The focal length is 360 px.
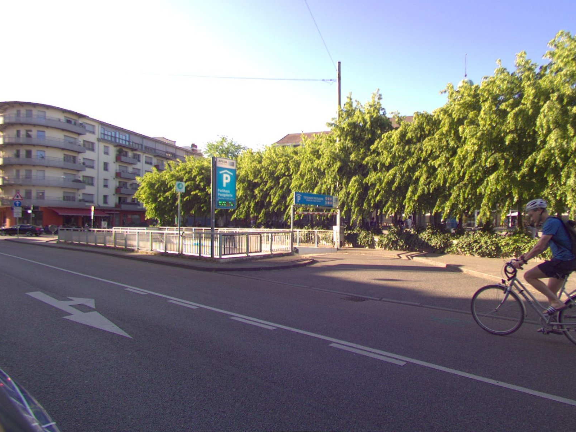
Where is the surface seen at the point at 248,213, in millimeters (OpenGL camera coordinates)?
(-3258, 219, -30035)

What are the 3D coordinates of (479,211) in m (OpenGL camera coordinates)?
(8.09, 0.16, -14.77)

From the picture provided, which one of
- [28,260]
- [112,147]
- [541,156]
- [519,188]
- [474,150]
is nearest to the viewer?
[541,156]

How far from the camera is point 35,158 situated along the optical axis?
53591mm

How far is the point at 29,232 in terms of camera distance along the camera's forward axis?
144 ft

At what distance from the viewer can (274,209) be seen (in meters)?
27.6

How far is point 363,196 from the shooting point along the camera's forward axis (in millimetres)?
19357

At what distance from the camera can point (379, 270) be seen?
38.9 feet

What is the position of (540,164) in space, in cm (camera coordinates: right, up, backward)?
(856, 170, -1177)

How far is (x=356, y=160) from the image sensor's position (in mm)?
19879

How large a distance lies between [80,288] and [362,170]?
14.5 meters

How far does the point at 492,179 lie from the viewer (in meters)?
12.0

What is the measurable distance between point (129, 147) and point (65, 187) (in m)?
16.5

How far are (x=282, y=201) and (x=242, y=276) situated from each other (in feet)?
52.6

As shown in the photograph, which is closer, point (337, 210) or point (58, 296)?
point (58, 296)

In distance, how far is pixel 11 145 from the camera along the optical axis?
52075 millimetres

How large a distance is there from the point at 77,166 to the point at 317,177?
161ft

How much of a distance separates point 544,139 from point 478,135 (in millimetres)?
2055

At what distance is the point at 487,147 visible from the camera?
1329 cm

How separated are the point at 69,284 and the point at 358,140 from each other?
50.1 ft

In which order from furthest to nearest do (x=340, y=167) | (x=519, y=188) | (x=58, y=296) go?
(x=340, y=167) > (x=519, y=188) > (x=58, y=296)

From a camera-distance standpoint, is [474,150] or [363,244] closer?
[474,150]
